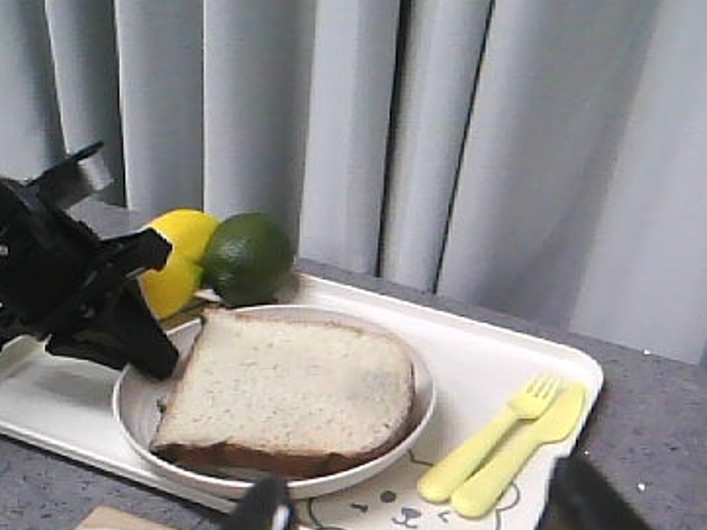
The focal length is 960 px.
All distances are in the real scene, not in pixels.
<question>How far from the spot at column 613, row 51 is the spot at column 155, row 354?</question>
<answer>39.6 cm</answer>
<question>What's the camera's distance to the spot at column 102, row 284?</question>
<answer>58.7 cm</answer>
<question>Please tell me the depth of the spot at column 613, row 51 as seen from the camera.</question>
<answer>71.1 cm</answer>
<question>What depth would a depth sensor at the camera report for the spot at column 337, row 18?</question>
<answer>73.1 cm</answer>
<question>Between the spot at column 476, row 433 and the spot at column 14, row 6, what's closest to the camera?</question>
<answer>the spot at column 476, row 433</answer>
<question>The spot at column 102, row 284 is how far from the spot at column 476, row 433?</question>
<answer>24.6 cm</answer>
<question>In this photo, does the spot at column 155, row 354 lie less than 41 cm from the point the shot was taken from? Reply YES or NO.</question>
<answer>NO</answer>
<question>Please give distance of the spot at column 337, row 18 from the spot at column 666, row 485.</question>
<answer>40.8 cm</answer>
